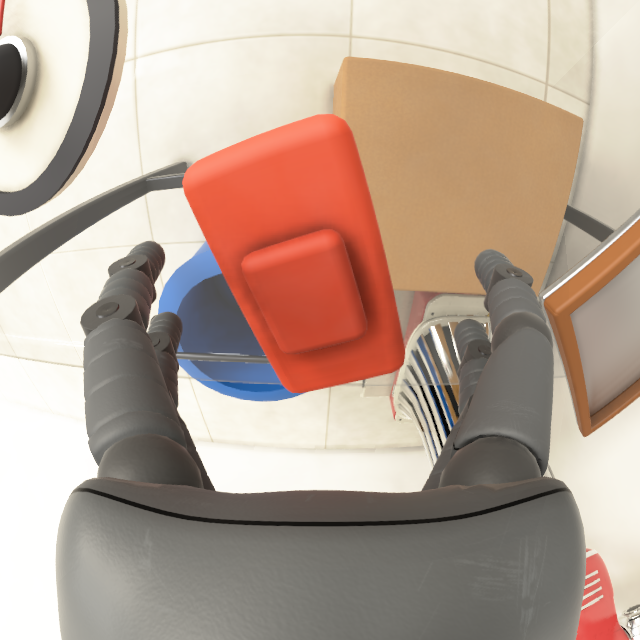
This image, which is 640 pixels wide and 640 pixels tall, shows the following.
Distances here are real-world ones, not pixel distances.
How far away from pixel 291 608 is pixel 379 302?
123mm

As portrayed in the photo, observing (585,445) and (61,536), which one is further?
(585,445)

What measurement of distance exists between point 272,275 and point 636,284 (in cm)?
26.0

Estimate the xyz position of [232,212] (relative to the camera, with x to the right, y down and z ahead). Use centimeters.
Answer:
(-3.3, -4.0, 11.1)

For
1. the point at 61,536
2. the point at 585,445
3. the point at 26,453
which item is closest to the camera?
the point at 61,536

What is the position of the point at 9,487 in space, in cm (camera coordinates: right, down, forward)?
(-181.0, 97.7, 102.2)

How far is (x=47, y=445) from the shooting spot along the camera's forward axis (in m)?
1.328

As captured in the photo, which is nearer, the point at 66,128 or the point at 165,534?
the point at 165,534

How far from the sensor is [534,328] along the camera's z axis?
72 mm

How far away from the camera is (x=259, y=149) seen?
9.9 centimetres

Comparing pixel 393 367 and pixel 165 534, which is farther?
pixel 393 367

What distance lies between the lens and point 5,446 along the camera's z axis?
1.223 meters

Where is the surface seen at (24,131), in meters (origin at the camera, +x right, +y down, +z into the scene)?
(-0.165, -0.105, 0.099)

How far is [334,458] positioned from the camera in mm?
1509

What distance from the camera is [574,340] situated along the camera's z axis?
0.534ft

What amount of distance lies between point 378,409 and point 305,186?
136.6cm

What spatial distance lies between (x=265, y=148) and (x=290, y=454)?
63.41 inches

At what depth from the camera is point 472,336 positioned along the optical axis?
13.2 centimetres

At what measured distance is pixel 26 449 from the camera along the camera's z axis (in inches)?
49.60

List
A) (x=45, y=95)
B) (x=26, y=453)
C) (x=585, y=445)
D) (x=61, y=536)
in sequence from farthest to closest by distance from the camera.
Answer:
(x=26, y=453) > (x=585, y=445) > (x=45, y=95) > (x=61, y=536)

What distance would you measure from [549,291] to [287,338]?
163 millimetres

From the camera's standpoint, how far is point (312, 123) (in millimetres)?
96
